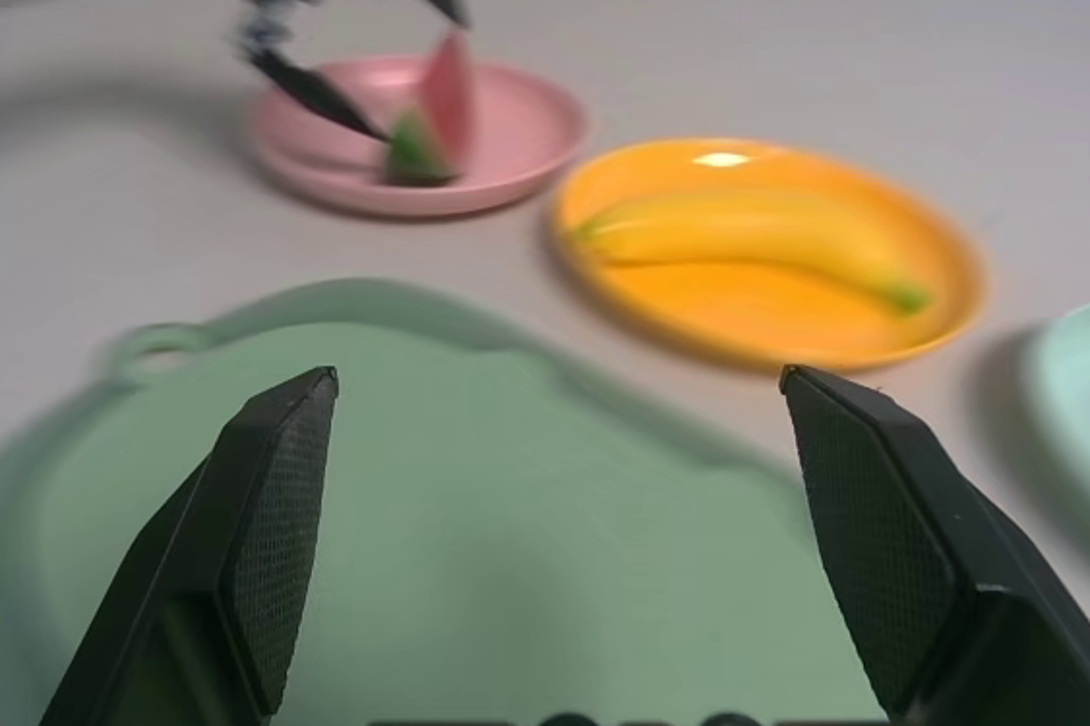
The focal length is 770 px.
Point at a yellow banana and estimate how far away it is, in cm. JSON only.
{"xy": [814, 233], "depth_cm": 33.2}
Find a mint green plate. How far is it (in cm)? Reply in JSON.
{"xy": [543, 546], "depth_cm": 22.5}
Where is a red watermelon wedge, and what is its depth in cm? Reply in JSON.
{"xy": [432, 136], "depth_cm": 38.3}
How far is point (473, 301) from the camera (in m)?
0.321
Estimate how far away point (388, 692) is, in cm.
18.9
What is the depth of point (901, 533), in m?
0.089
